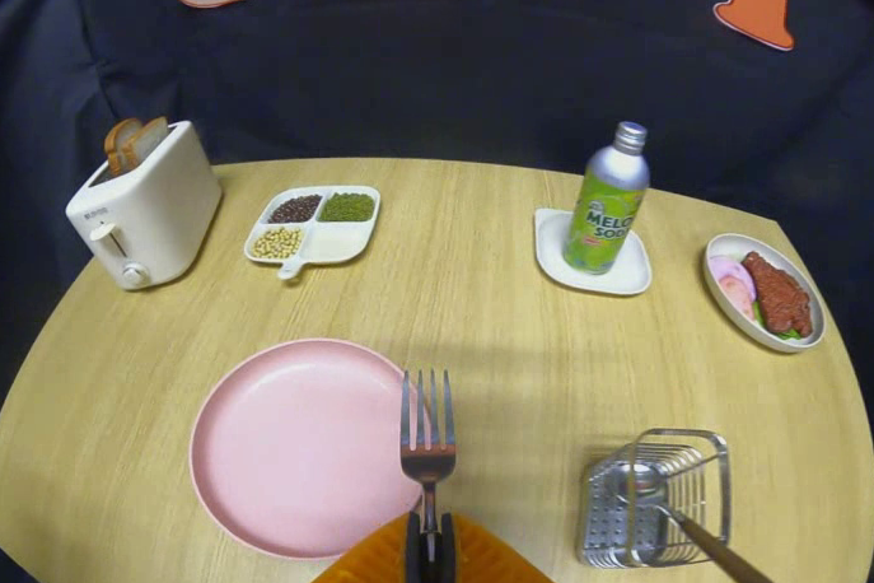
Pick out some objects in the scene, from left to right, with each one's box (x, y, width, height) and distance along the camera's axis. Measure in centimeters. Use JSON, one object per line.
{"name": "white toaster", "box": [66, 121, 157, 169], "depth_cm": 35.4}
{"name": "bread slice", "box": [104, 118, 40, 59], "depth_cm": 32.9}
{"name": "bread slice", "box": [126, 117, 43, 51], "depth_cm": 33.5}
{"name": "pink plate", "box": [190, 339, 230, 220], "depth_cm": 32.0}
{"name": "white divided dish", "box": [243, 185, 137, 94], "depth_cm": 45.5}
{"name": "white divided dish", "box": [534, 209, 119, 88], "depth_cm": 43.4}
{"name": "green bottle", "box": [564, 122, 85, 153], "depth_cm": 32.2}
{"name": "metal wire basket", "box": [579, 428, 153, 140], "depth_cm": 25.4}

